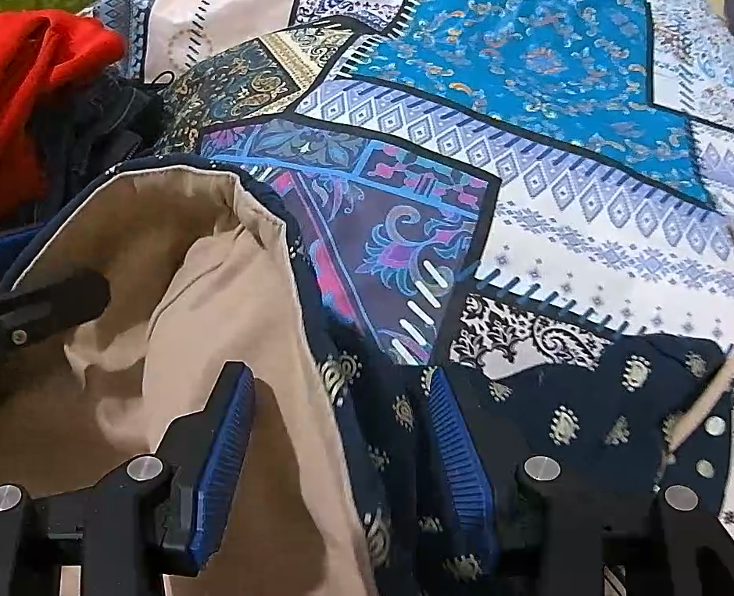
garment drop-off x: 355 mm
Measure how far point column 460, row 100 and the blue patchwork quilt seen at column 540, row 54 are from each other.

0.133 metres

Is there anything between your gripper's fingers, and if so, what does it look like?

Navy patterned fabric with beige lining

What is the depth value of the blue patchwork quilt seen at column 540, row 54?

0.339 metres

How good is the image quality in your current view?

The scene is adequately lit, but the image is a bit soft and lacks fine detail.

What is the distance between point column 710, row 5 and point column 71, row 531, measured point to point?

0.634 metres

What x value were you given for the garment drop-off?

355 mm

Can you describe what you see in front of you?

A navy fabric item with gold motifs and a beige lining lies on a colorful patchwork-patterned cloth, with red and dark fabric at the upper left and black and blue gripper fingers in the foreground.

